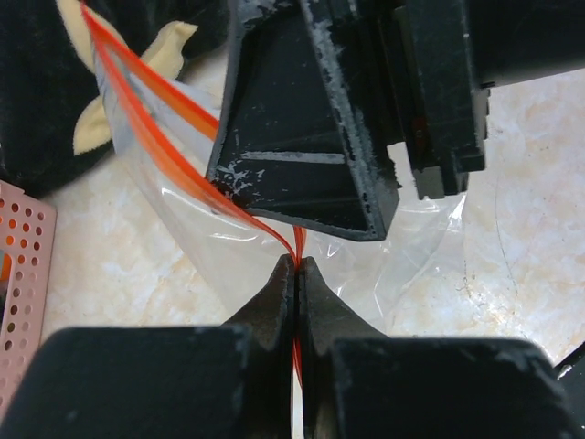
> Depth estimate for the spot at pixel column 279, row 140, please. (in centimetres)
Around 11.0 cm.
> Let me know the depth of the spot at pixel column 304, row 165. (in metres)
Roughly 0.110 m.
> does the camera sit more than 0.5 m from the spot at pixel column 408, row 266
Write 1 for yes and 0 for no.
0
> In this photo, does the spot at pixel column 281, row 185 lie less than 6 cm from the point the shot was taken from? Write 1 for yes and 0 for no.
0
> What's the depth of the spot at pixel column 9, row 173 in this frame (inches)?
12.2 in or so.
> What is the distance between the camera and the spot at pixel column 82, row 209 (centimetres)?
It's about 36.5 cm away.
